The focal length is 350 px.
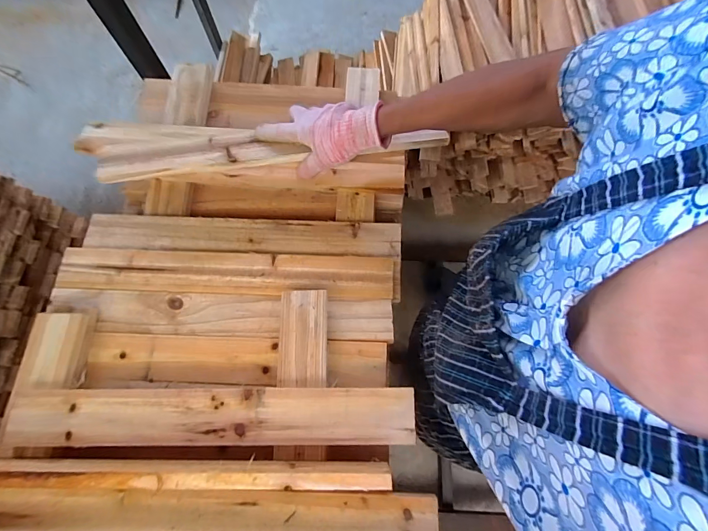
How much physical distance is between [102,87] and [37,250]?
1112mm

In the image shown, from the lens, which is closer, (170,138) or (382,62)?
(170,138)

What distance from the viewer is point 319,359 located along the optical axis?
447 millimetres

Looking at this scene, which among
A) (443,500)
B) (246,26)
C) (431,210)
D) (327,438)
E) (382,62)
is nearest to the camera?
(327,438)

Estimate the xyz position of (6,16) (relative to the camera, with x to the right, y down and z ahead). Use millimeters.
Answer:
(-1719, -1232, 1706)

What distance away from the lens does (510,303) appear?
0.958 ft

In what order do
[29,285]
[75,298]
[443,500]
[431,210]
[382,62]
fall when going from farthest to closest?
[431,210] → [382,62] → [443,500] → [29,285] → [75,298]

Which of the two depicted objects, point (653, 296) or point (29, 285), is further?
point (29, 285)

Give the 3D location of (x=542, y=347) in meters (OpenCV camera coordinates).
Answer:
(0.131, 0.057, 0.240)

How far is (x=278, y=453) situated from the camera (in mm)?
407

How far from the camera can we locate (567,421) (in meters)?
0.203

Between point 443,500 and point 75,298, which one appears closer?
point 75,298

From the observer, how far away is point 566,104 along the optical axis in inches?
13.32

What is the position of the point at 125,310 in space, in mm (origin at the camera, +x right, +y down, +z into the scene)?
(-329, 65, 495)

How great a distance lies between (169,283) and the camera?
1.658 feet

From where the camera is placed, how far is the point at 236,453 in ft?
1.336

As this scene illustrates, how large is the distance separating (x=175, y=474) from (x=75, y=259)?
362mm

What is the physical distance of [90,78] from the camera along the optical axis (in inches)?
66.40

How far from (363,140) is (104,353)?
456 millimetres

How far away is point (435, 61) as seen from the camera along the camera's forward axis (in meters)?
1.046

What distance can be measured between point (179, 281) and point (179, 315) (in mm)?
51

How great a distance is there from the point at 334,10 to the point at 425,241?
1.277 m

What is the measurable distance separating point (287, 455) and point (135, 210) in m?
0.493
